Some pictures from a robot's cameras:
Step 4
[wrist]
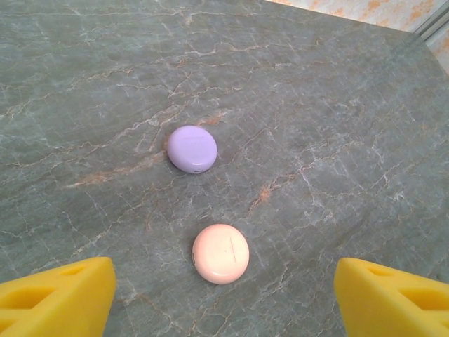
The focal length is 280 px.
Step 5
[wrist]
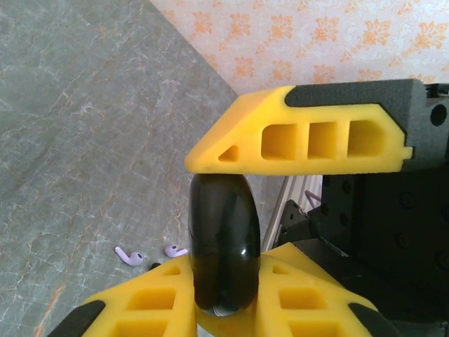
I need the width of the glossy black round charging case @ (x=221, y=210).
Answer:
2 centimeters
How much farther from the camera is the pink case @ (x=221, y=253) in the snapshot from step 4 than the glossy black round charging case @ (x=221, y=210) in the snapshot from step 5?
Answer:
15 centimeters
